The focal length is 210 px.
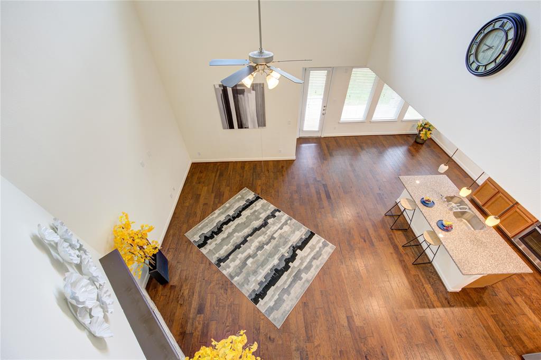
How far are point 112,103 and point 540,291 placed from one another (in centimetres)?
694

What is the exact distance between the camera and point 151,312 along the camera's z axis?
1468mm

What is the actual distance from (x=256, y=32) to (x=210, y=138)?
2.58 meters

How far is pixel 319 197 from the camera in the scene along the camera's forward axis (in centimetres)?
485

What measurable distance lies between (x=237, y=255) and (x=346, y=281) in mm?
1931

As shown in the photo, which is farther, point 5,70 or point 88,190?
point 88,190

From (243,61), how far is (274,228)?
3135 millimetres

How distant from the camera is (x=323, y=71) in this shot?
5336mm

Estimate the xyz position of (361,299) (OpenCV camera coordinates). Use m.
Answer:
(1.43, 1.87, 3.29)

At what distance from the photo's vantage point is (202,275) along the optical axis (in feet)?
11.7

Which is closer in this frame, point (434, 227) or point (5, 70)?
point (5, 70)

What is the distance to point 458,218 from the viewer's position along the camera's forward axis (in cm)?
350

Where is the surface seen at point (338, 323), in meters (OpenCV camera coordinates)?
(0.99, 2.09, 3.07)

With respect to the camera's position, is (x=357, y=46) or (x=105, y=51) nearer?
(x=105, y=51)

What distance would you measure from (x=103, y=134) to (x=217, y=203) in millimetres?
2567

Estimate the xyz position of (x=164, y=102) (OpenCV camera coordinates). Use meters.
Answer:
(-2.19, -1.60, 4.34)

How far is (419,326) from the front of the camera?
9.89ft

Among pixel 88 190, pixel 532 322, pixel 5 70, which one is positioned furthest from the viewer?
pixel 532 322

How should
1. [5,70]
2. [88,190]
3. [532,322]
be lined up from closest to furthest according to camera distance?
[5,70]
[88,190]
[532,322]

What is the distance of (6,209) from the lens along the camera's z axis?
1.23 metres

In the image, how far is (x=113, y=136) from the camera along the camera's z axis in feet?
9.26

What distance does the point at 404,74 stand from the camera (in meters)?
3.20

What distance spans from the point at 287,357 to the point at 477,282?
3.03 metres
